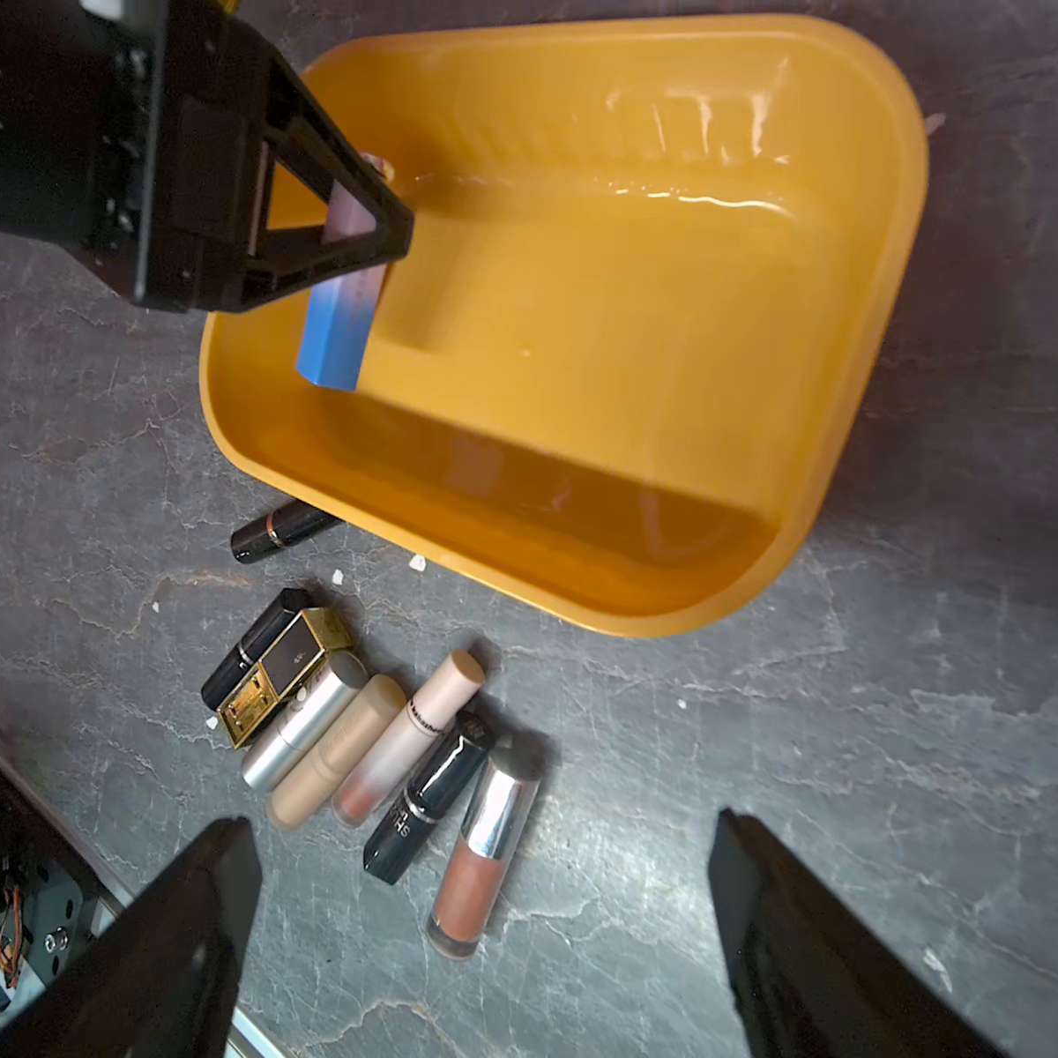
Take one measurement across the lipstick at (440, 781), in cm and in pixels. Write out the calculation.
True size ≈ 7.8 cm
Opposite edges: (372, 874), (484, 722)
Apparent size = √((484 - 372)² + (874 - 722)²) = 189 px
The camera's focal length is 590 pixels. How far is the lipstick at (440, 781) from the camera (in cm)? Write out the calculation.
Distance = focal length × true size / apparent size = 590 × 7.8 / 189 = 24.3 cm
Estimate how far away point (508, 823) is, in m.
0.229
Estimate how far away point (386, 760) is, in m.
0.260
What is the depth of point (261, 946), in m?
0.305
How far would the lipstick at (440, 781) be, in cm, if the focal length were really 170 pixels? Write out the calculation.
Distance = focal length × true size / apparent size = 170 × 7.8 / 189 = 7.0 cm
